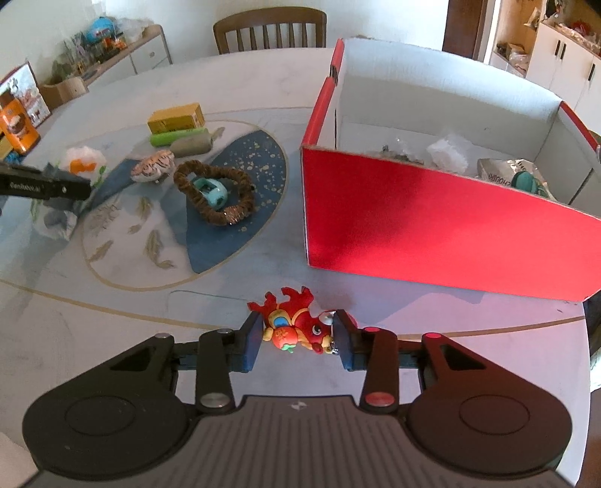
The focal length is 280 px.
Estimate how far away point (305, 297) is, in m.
0.15
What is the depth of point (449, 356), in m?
0.08
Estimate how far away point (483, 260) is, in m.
0.15
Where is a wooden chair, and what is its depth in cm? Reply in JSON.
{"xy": [270, 18], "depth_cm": 81.3}
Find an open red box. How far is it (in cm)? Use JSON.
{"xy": [431, 225], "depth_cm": 13.5}
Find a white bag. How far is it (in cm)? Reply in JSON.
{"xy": [449, 151], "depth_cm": 23.1}
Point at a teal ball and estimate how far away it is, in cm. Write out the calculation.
Position in the image: (212, 191)
Edge pixels: (204, 197), (222, 183)
Size in the image = sqrt((222 - 204)**2 + (197 - 183)**2) = 23 px
Physical size ~ 2.0 cm
Distance = focal length * physical size / size in the image = 280 * 2.0 / 23 = 24.3 cm
